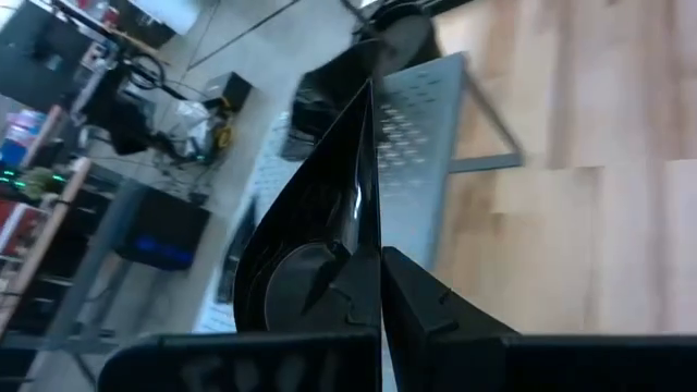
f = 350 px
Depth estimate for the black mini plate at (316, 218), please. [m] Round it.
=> 0.13 m
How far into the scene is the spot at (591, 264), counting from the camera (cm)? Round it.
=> 29 cm
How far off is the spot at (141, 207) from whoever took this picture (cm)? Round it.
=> 228 cm
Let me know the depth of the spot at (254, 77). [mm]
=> 3065 mm
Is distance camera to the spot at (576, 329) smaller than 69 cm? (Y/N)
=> Y
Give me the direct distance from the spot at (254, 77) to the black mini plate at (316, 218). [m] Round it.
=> 3.23 m
